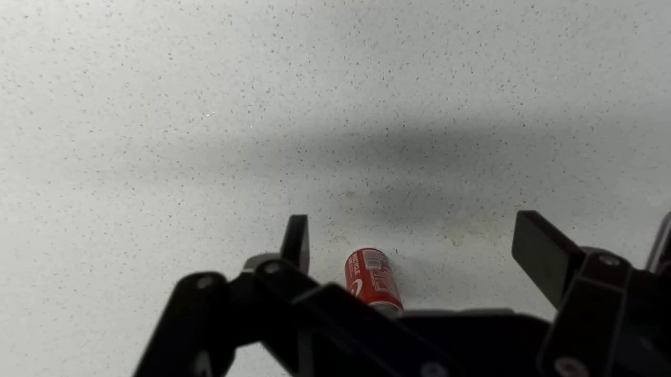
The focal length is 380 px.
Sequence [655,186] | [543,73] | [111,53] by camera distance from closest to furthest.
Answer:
1. [111,53]
2. [543,73]
3. [655,186]

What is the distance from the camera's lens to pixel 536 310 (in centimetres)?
53.2

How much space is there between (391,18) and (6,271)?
1.740 feet

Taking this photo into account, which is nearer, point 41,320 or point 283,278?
point 283,278

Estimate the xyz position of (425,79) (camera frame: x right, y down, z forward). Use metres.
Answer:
(0.091, -0.111, 0.405)

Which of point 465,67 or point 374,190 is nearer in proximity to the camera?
point 465,67

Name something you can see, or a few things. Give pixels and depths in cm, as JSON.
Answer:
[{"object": "can", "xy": [370, 277], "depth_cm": 41.6}]

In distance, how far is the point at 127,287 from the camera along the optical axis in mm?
476

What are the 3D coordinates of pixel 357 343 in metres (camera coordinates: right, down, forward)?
(0.004, 0.032, 0.077)

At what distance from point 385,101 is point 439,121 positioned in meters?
0.064

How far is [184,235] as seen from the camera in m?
0.455

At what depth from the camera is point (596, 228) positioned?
487 mm

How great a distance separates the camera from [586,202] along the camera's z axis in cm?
47.2

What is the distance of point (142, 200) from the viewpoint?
0.435 metres

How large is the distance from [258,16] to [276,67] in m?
0.050

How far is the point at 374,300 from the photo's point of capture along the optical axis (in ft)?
1.248

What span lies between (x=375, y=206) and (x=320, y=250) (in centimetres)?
8.8

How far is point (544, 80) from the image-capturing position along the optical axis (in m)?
0.413
